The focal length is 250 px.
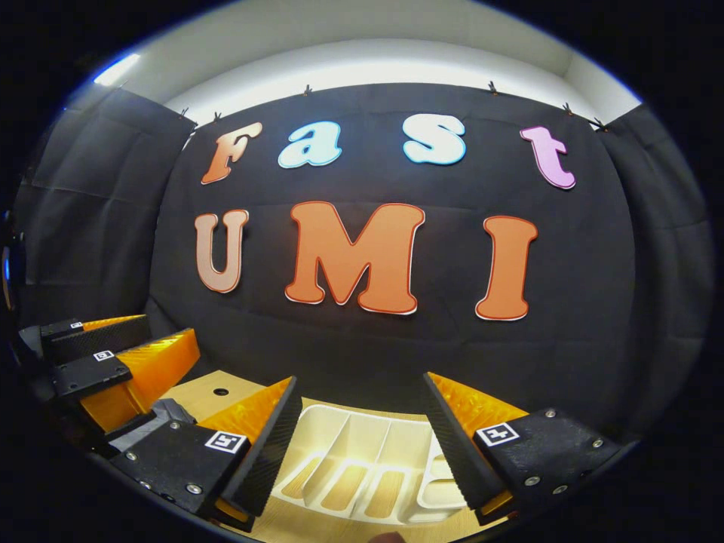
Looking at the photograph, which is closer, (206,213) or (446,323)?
(446,323)

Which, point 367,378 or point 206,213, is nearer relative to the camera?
point 367,378

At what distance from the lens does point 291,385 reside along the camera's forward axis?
125 millimetres

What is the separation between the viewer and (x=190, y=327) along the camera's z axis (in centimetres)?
77.5

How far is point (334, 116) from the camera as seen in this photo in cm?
62.5

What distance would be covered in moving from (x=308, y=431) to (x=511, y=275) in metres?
0.59

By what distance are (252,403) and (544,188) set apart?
757 mm

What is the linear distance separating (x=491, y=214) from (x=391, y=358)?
48.0cm

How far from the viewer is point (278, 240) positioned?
65.0 centimetres

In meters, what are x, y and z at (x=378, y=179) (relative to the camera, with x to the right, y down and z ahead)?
(0.044, -0.271, 0.585)

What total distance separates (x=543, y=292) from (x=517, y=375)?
259 mm

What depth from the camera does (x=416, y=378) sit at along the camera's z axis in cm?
56.7

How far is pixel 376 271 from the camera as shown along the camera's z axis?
0.57 meters

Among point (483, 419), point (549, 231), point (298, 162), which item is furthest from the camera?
point (298, 162)

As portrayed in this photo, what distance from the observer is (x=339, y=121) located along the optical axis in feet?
2.03

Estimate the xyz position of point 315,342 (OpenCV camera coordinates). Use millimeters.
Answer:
(-127, 221, 634)

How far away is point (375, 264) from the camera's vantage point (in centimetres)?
57.4

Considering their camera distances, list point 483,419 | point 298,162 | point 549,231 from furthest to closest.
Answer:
point 298,162 → point 549,231 → point 483,419

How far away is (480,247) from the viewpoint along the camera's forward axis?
519 mm

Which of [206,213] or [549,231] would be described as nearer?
[549,231]

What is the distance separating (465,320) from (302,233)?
0.48 m

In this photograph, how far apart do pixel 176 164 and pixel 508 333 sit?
1.50 meters

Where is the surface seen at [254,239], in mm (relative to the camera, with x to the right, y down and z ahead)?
(-322, -111, 671)
